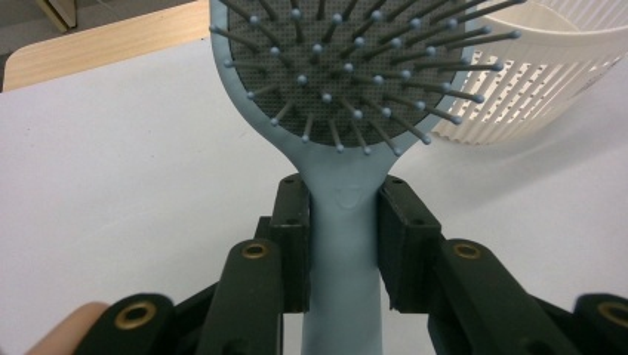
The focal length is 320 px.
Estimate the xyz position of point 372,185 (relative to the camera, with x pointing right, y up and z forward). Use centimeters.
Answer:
(1.6, -0.2, 8.7)

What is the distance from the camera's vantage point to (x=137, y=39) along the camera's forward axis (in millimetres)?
342

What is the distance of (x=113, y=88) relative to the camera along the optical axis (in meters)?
0.28

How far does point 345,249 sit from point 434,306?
0.03 meters

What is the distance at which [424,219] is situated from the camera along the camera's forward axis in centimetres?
7.7

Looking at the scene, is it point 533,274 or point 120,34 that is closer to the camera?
point 533,274

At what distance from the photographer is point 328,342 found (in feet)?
0.29

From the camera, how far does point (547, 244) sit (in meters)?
0.20

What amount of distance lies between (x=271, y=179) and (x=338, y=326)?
0.15 m

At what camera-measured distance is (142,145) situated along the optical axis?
0.24m

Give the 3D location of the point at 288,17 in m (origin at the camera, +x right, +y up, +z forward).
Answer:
(-0.006, 0.037, 0.073)

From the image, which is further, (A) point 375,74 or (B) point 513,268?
(B) point 513,268

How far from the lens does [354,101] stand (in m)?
0.08

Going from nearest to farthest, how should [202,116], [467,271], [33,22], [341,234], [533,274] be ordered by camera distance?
[467,271]
[341,234]
[533,274]
[202,116]
[33,22]

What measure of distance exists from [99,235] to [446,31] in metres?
0.23

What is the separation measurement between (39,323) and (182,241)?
0.09m

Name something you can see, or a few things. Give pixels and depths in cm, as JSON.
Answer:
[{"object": "pale blue smooth plastic hairbrush", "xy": [341, 244], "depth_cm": 8.9}]

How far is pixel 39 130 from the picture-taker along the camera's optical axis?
0.25 meters
